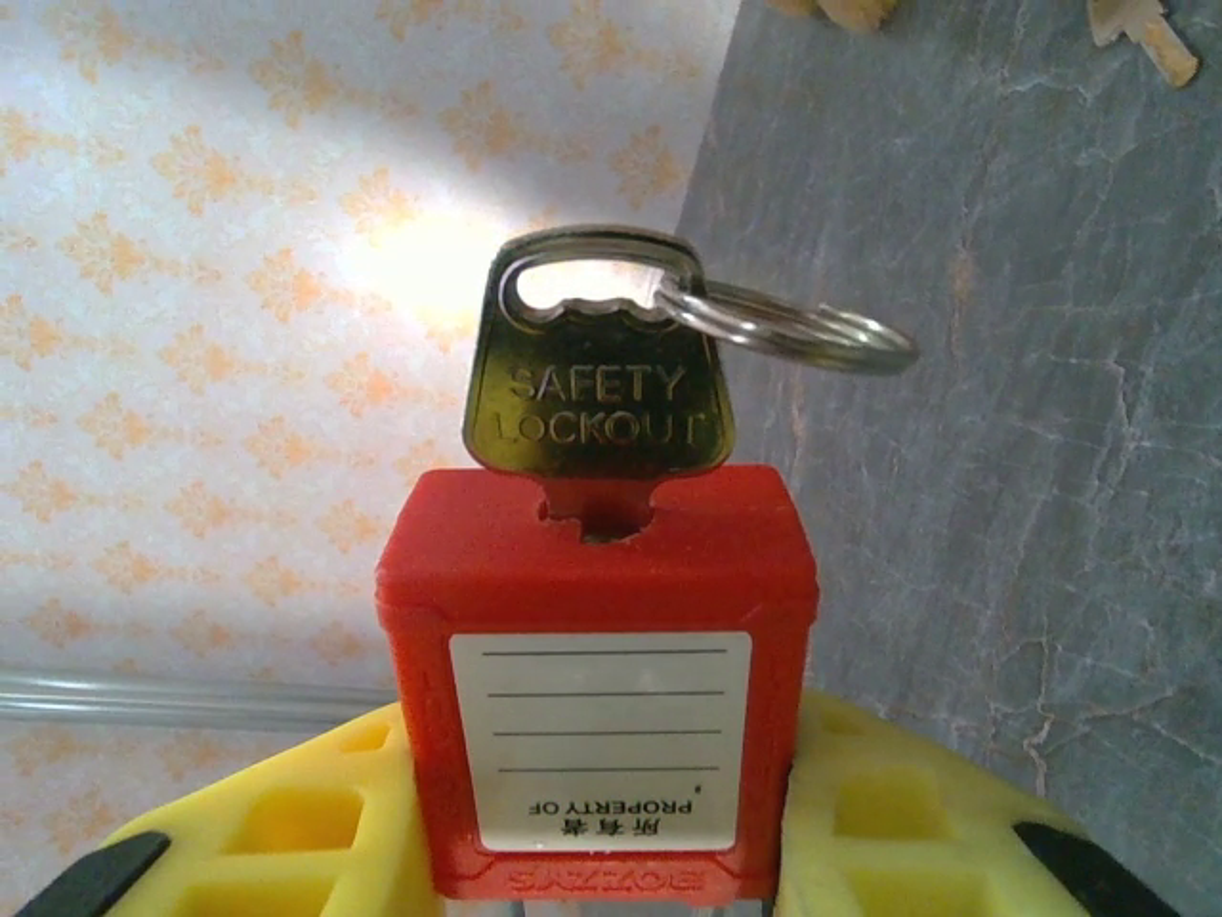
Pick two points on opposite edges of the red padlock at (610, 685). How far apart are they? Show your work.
Actual size ≈ 3.6 cm
Edges: (400, 685), (800, 685)
Size in pixels = 800 - 400 = 400 px
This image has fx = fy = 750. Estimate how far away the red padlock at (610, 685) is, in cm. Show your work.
Distance from the camera = focal length × actual size / size in pixels = 750 × 3.6 / 400 = 6.8 cm
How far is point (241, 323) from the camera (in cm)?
57.4
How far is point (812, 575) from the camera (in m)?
0.063
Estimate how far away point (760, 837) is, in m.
0.073
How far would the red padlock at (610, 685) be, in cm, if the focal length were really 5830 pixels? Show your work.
Distance from the camera = focal length × actual size / size in pixels = 5830 × 3.6 / 400 = 52.5 cm
